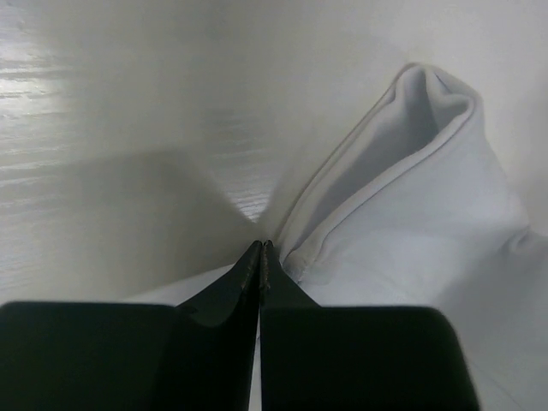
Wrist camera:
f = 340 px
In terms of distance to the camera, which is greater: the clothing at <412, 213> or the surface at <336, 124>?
clothing at <412, 213>

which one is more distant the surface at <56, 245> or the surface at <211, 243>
surface at <211, 243>

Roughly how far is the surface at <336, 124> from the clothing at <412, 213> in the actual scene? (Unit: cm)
6.9

